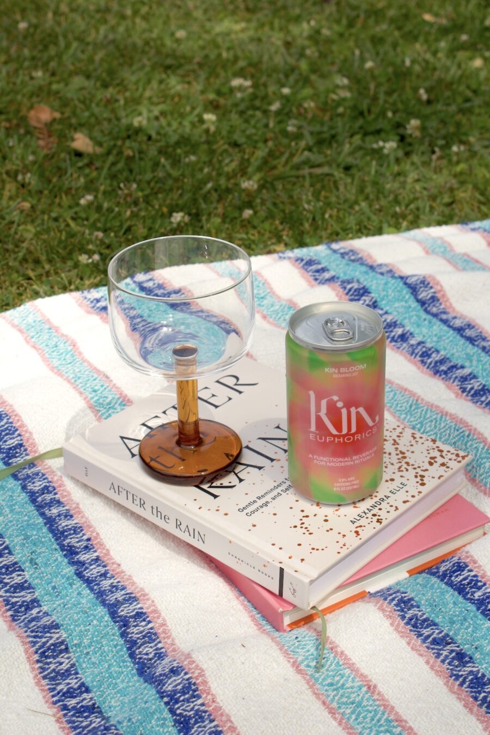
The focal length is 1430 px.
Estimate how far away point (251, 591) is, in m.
0.80
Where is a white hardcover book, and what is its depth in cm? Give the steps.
Position in the image: (263, 488)
Edges: (63, 447), (427, 514)
Size in pixels = √((427 - 63)² + (514 - 447)²) = 370 px
Physical size ≈ 21.4 cm
Depth = focal length × physical size / size in pixels = 1430 × 21.4 / 370 = 82.7 cm
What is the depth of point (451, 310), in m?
1.09
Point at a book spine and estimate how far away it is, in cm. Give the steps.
Position in the image: (189, 527)
Edges: (63, 457), (308, 598)
Size in pixels = √((308 - 63)² + (598 - 457)²) = 283 px
Physical size ≈ 16.0 cm
Depth = focal length × physical size / size in pixels = 1430 × 16.0 / 283 = 80.8 cm
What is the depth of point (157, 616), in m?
0.80
